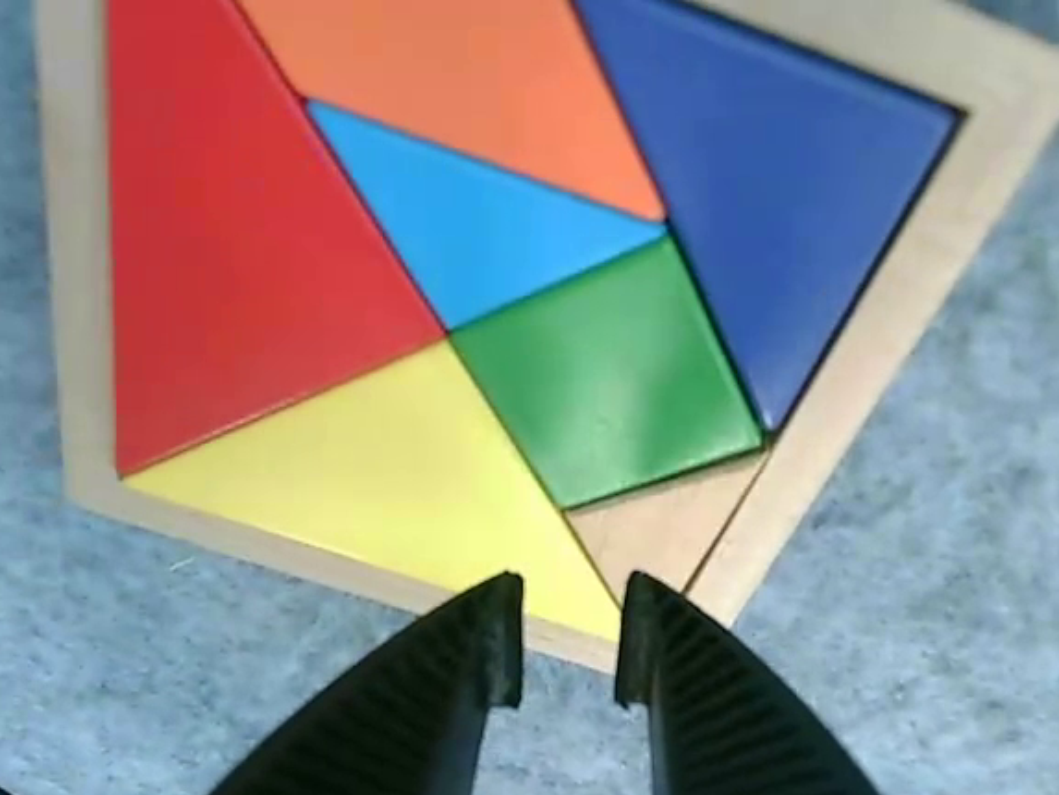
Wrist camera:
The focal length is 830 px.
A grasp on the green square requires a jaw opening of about 4 centimeters.
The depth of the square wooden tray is 11 centimeters.
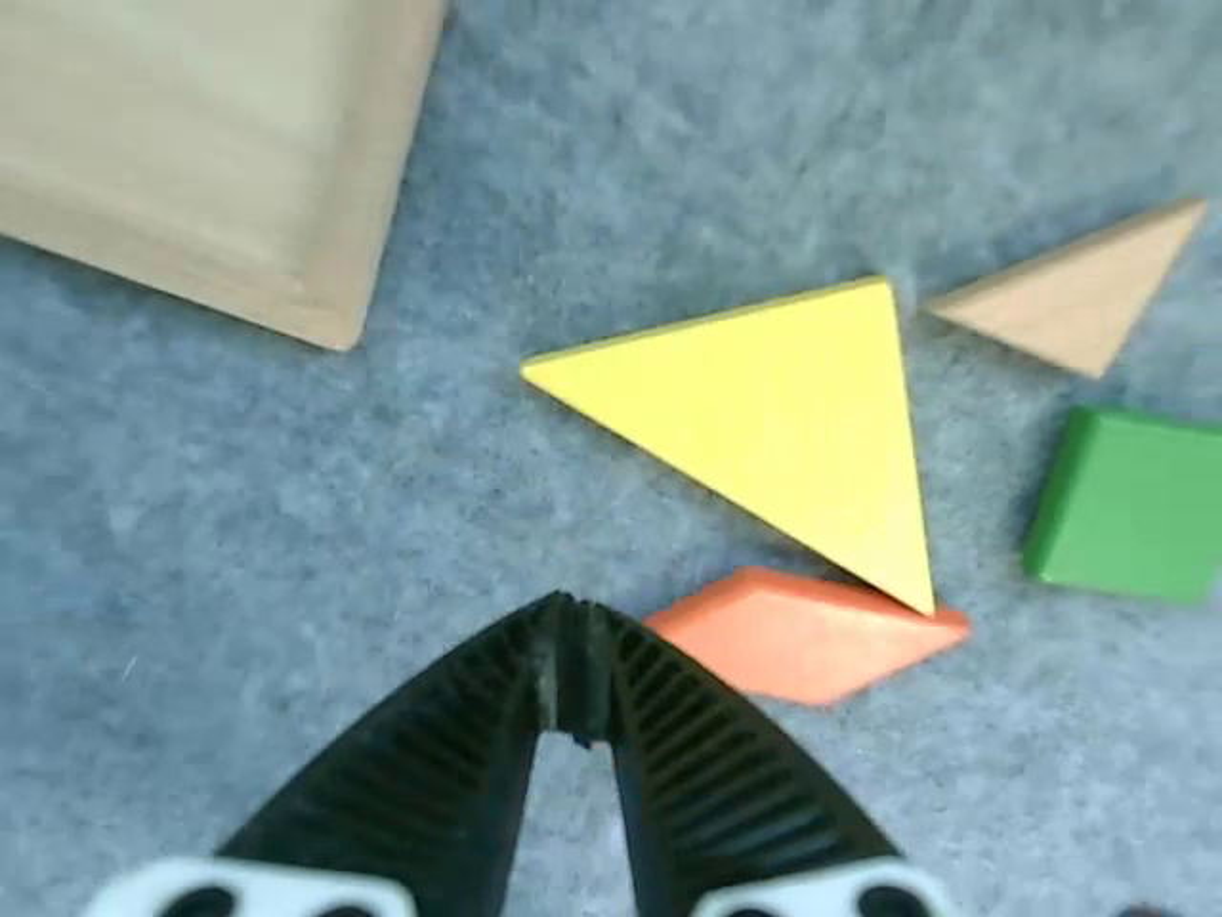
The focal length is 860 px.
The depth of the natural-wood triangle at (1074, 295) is 15 centimeters.
